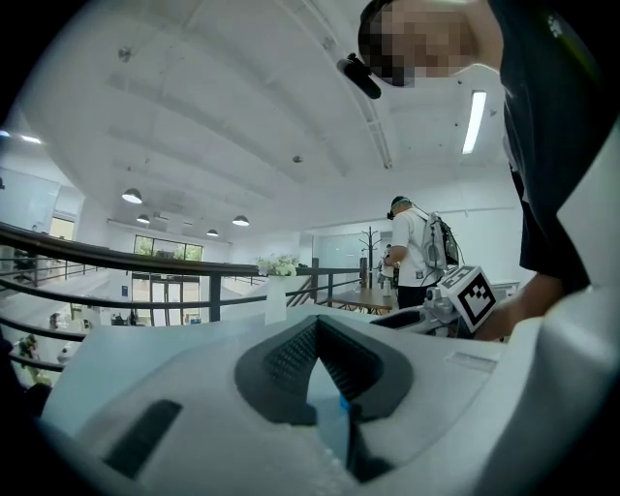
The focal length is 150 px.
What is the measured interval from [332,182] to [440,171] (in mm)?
2695

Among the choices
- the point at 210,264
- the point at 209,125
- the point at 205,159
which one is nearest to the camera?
the point at 210,264

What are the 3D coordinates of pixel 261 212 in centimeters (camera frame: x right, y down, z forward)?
(-211.8, -126.8, 551.8)

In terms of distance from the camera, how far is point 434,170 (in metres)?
2.495

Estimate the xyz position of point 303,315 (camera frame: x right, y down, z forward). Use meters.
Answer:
(-0.065, 0.415, 0.808)

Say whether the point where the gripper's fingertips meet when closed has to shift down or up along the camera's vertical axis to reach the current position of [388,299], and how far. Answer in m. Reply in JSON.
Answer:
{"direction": "down", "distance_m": 0.470}

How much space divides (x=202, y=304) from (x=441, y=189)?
4.019 m

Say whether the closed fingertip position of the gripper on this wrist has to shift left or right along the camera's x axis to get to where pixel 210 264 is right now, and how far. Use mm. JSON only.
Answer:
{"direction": "left", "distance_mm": 580}

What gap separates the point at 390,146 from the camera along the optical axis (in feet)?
7.743

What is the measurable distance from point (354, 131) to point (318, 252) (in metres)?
4.320

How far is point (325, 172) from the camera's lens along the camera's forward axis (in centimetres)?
379.8

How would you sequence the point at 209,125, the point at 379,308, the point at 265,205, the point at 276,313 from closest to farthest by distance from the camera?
the point at 276,313, the point at 379,308, the point at 209,125, the point at 265,205

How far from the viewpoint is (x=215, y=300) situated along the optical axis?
2.367 ft

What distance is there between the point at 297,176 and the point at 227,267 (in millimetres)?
3875

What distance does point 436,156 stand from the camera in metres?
2.369

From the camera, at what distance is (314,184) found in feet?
13.973

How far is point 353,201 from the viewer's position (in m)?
3.555

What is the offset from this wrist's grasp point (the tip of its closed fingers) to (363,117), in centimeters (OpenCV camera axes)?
(77.7, -209.6, 173.9)

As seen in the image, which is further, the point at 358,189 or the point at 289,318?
the point at 358,189

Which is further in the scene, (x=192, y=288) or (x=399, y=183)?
(x=192, y=288)

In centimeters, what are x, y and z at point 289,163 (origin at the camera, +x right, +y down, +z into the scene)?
(-65.4, -208.8, 343.8)

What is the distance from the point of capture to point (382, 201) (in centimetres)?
314.6

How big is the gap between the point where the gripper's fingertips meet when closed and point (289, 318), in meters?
0.723

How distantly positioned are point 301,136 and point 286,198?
2465 millimetres

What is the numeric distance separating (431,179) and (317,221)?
9.910 feet

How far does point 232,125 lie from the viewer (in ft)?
7.156

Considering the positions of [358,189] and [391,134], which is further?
[358,189]
